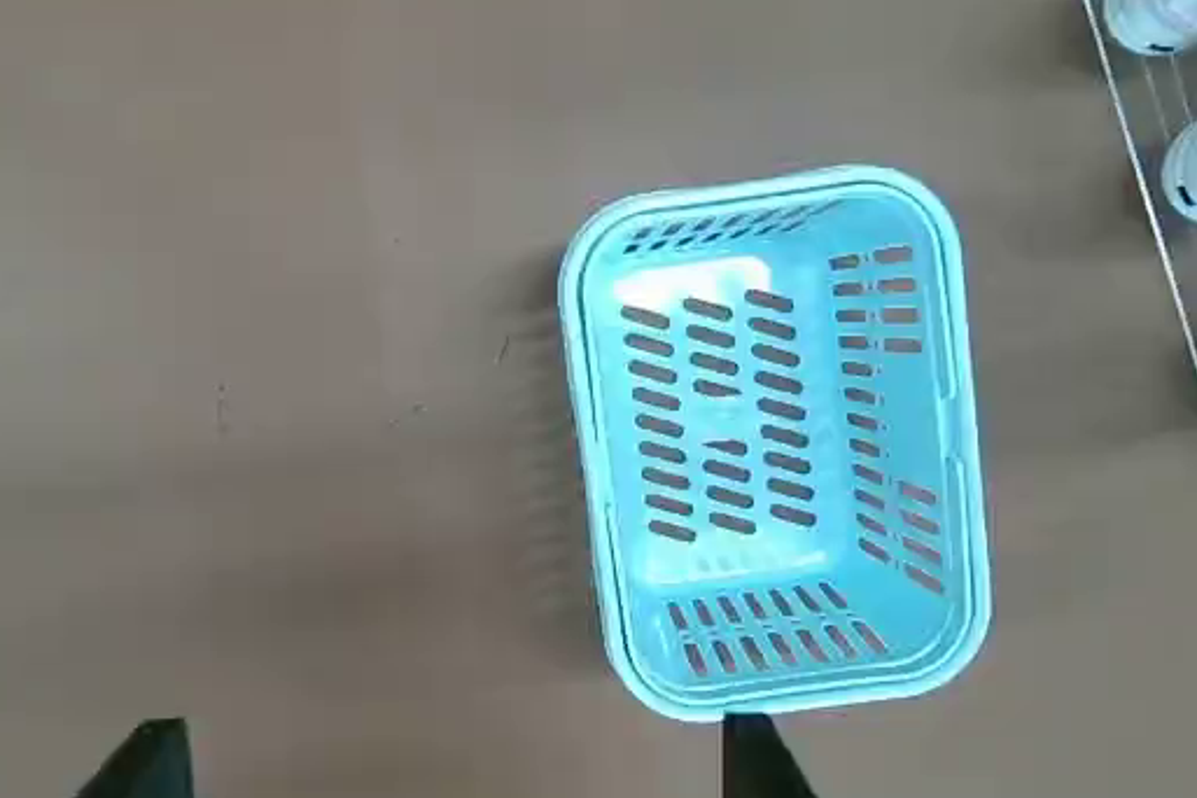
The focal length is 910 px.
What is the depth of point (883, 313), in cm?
50.5
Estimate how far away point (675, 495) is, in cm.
59.9
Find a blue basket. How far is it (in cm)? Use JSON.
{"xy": [768, 332], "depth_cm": 58.8}
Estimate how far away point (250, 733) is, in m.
0.624
